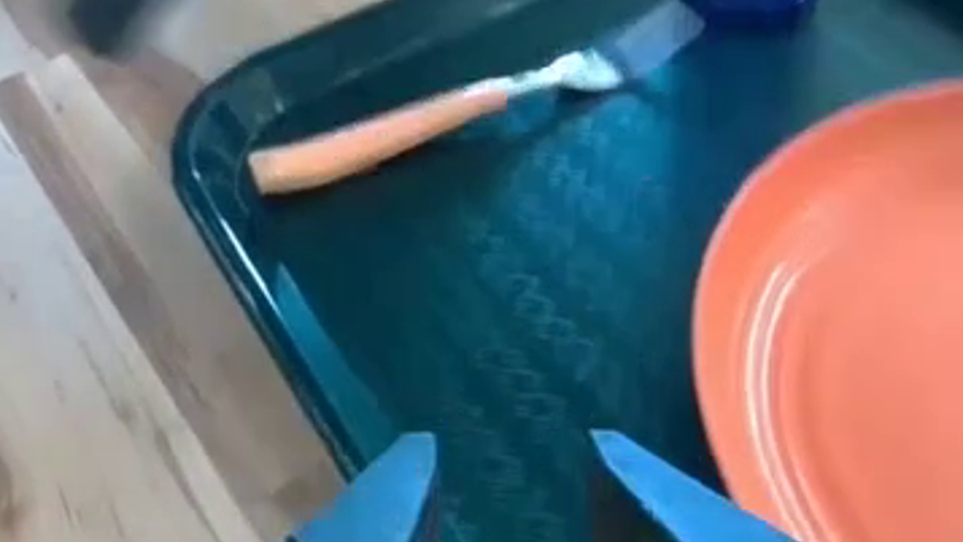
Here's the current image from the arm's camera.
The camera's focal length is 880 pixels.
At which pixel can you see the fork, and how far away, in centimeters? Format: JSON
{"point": [397, 128], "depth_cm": 36}

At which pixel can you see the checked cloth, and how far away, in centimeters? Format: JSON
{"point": null, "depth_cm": null}

